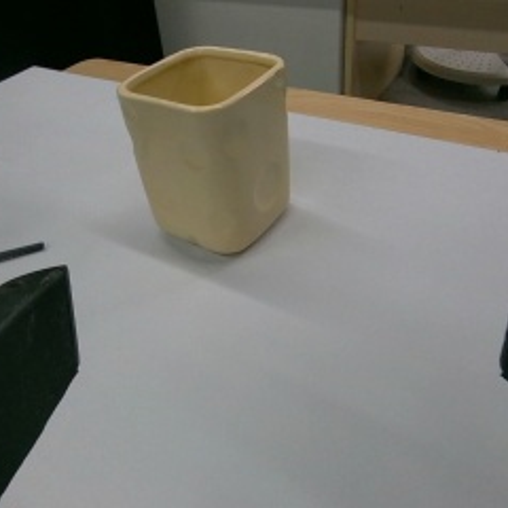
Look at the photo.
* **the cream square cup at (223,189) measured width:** 0.096 m.
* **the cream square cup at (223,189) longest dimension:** 0.135 m.
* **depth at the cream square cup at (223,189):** 0.268 m.
